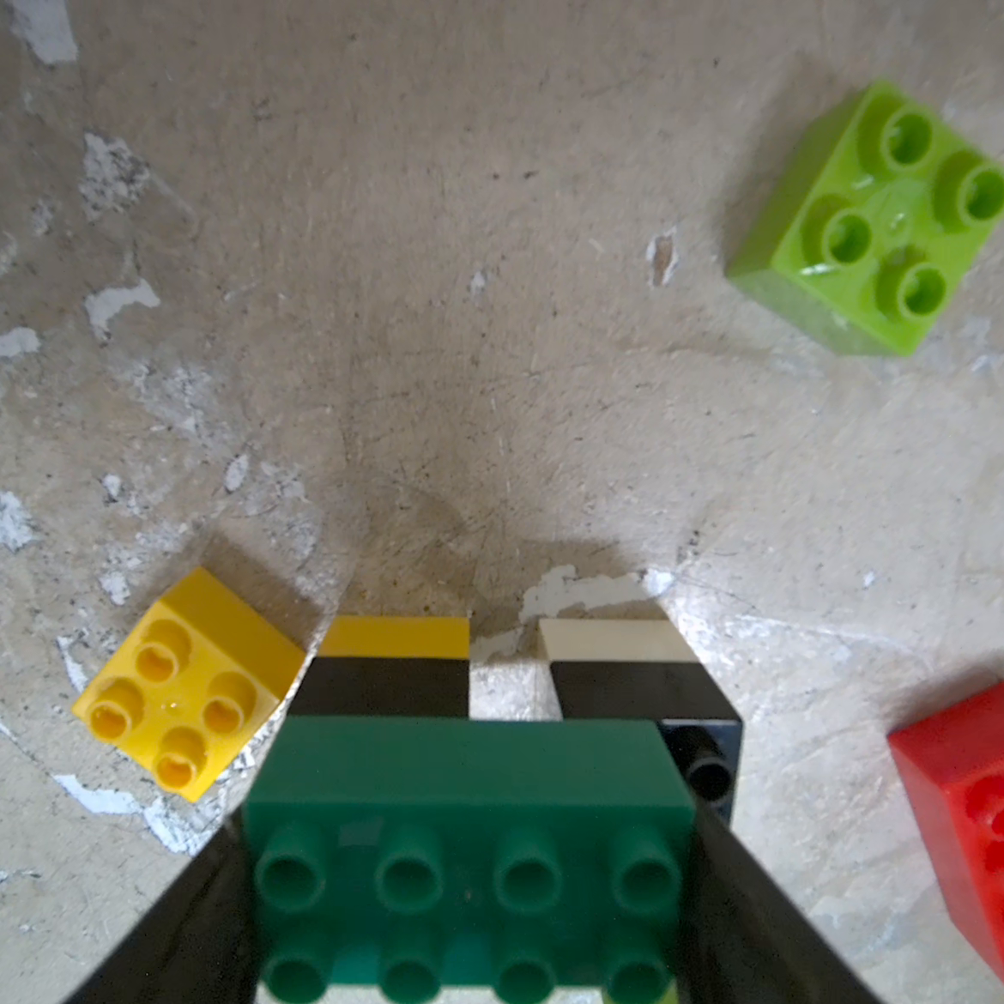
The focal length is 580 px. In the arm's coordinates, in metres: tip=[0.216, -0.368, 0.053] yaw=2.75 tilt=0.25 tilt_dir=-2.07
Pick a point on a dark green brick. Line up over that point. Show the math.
Dark green brick: at (462, 855)
Where the gripper would land: (478, 832)
Offset right in the image ≈ -0.003 m
Offset up in the image ≈ 0.012 m, after correcting for the viewing angle (in raw pixels, the point is below the landing spot)
Image right, in the arm's axes = (cos(yaw), sin(yaw)) = (cos(2.75), sin(2.75)) = (-0.924, 0.382)
Image up, in the arm's axes = (-sin(yaw), cos(yaw)) = (-0.382, -0.924)
Move = offset right × image right + offset up × image up = -0.003 × (-0.924, 0.382) + 0.012 × (-0.382, -0.924) = (-0.002, -0.012) m
New position = tip + move = (0.216, -0.368) + (-0.002, -0.012) = (0.214, -0.380) m
Distance to move = √((-0.002)² + (-0.012)²) = 0.012 m
Lined up before moving (within 0.02 m)? 0.012 < 0.02, so yes
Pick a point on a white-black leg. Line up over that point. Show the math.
White-black leg: at (632, 692)
Where the gripper would land: (478, 832)
Offset right in the image ≈ 0.029 m
Offset up in the image ≈ 0.015 m
Image right, in the arm's axes = (cos(yaw), sin(yaw)) = (cos(2.75), sin(2.75)) = (-0.924, 0.382)
Image up, in the arm's axes = (-sin(yaw), cos(yaw)) = (-0.382, -0.924)
Move = offset right × image right + offset up × image up = 0.029 × (-0.924, 0.382) + 0.015 × (-0.382, -0.924) = (-0.033, -0.003) m
New position = tip + move = (0.216, -0.368) + (-0.033, -0.003) = (0.183, -0.371) m
Distance to move = √((-0.033)² + (-0.003)²) = 0.033 m
Lined up before moving (within 0.02 m)? 0.033 ≥ 0.02, so no
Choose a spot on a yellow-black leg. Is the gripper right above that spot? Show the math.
Yellow-black leg: at (387, 680)
Where the gripper would land: (478, 832)
Offset right in the image ≈ -0.017 m
Offset up in the image ≈ 0.017 m
Image right, in the arm's axes = (cos(yaw), sin(yaw)) = (cos(2.75), sin(2.75)) = (-0.924, 0.382)
Image up, in the arm's axes = (-sin(yaw), cos(yaw)) = (-0.382, -0.924)
Move = offset right × image right + offset up × image up = -0.017 × (-0.924, 0.382) + 0.017 × (-0.382, -0.924) = (0.009, -0.022) m
New position = tip + move = (0.216, -0.368) + (0.009, -0.022) = (0.225, -0.390) m
Distance to move = √(0.009² + (-0.022)²) = 0.024 m
Lined up (within 0.02 m)? 0.024 ≥ 0.02, so no
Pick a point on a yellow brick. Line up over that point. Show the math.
Yellow brick: at (186, 680)
Where the gripper would land: (478, 832)
Offset right in the image ≈ -0.059 m
Offset up in the image ≈ 0.012 m
Image right, in the arm's axes = (cos(yaw), sin(yaw)) = (cos(2.75), sin(2.75)) = (-0.924, 0.382)
Image up, in the arm's axes = (-sin(yaw), cos(yaw)) = (-0.382, -0.924)
Move = offset right × image right + offset up × image up = -0.059 × (-0.924, 0.382) + 0.012 × (-0.382, -0.924) = (0.050, -0.034) m
New position = tip + move = (0.216, -0.368) + (0.050, -0.034) = (0.266, -0.402) m
Distance to move = √(0.050² + (-0.034)²) = 0.060 m
Lined up before moving (within 0.02 m)? 0.060 ≥ 0.02, so no
